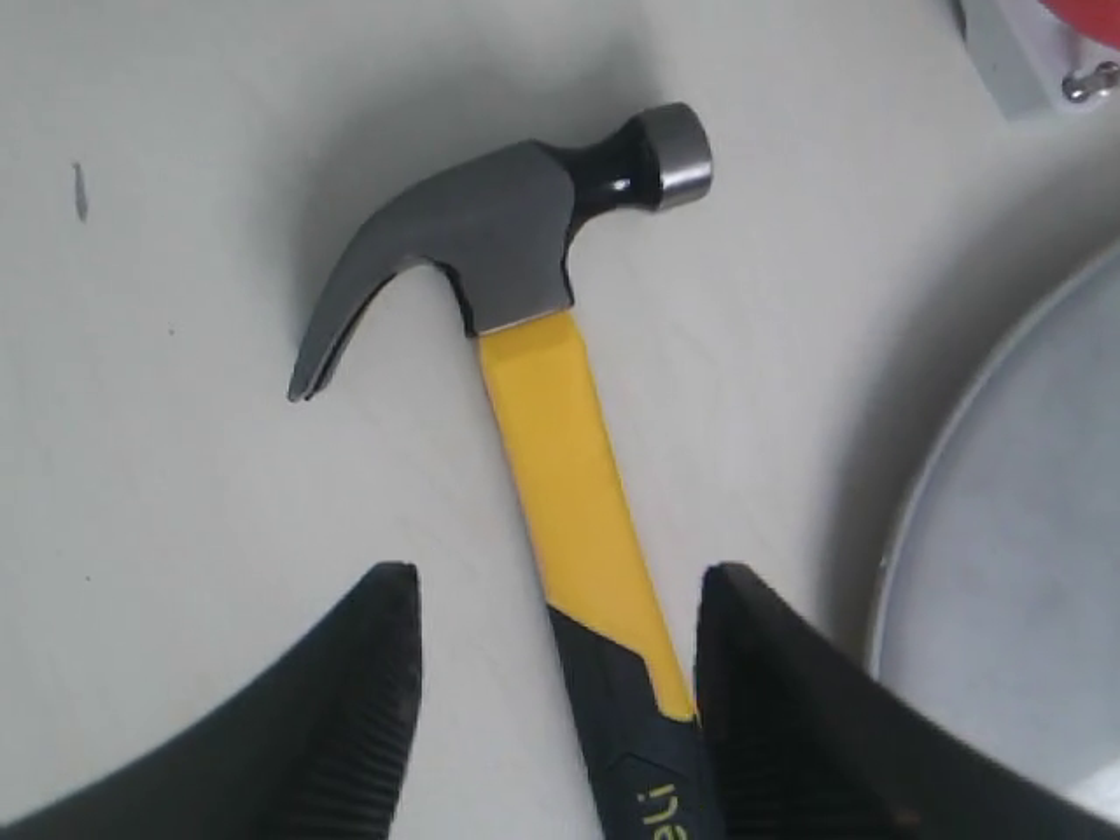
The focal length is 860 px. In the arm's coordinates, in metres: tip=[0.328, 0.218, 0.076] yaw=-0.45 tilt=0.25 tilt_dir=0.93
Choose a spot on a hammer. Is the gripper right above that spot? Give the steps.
Hammer: pixel (560, 475)
Spot straight below the gripper: (533, 486)
Gap right in the picture ≈ 0.007 m
Gap up in the picture ≈ 0.002 m
Picture right, in the arm's axes = (cos(yaw), sin(yaw)) = (cos(-0.45), sin(-0.45)) = (0.900, -0.435)
Picture up, in the arm's axes = (-sin(yaw), cos(yaw)) = (0.435, 0.900)
Move = gap right * picture right + gap up * picture up = 0.007 * (0.900, -0.435) + 0.002 * (0.435, 0.900) = (0.007, -0.001) m
Target = tip + move = (0.328, 0.218) + (0.007, -0.001) = (0.335, 0.217) m
Distance to move = sqrt(0.007^2 + (-0.001)^2) = 0.007 m
Lined up (within 0.02 m)? 0.007 < 0.02, so yes
